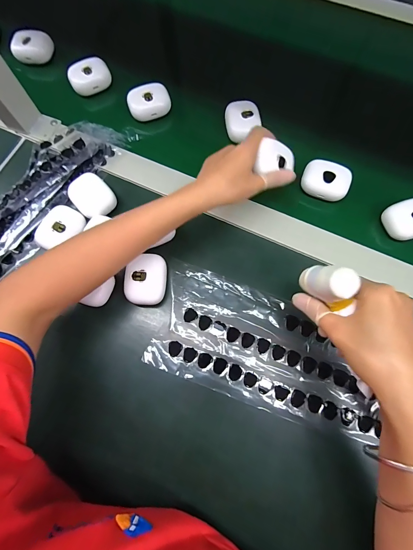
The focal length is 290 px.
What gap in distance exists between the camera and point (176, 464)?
0.298 m

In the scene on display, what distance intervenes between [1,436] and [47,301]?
10.1 cm

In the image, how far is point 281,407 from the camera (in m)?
0.310

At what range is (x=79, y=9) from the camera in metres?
0.571

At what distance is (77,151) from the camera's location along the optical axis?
38.2cm

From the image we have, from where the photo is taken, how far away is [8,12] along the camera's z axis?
492mm

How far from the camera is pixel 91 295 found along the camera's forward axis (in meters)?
0.317

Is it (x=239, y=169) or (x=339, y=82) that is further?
(x=339, y=82)

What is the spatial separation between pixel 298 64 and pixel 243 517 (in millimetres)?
802

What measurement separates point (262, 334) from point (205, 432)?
0.404 feet

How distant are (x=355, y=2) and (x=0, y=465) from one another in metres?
0.829

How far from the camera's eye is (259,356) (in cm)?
32.3

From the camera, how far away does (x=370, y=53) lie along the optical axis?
571mm

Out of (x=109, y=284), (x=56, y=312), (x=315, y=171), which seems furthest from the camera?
(x=315, y=171)

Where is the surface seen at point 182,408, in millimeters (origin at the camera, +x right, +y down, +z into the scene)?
(-26, 147, 314)

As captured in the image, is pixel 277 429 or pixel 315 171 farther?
pixel 315 171

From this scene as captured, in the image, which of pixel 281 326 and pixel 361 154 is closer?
pixel 281 326

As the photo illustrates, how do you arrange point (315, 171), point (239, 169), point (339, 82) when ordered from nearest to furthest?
1. point (239, 169)
2. point (315, 171)
3. point (339, 82)

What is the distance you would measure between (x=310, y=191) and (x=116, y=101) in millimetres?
342

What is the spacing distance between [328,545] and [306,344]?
18.9cm

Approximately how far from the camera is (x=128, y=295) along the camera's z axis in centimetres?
32.2

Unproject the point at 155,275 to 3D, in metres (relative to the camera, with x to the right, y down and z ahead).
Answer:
(-0.058, 0.001, 0.325)

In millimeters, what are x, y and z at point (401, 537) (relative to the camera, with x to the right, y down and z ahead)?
(142, 191, 209)
